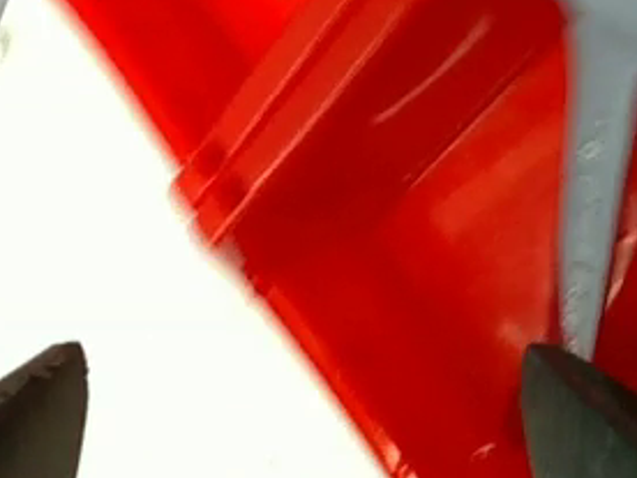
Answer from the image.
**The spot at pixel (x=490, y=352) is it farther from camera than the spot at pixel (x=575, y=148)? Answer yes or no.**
yes

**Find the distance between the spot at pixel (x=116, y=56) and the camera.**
26.9 centimetres

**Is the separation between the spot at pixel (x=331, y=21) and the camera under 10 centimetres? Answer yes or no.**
no

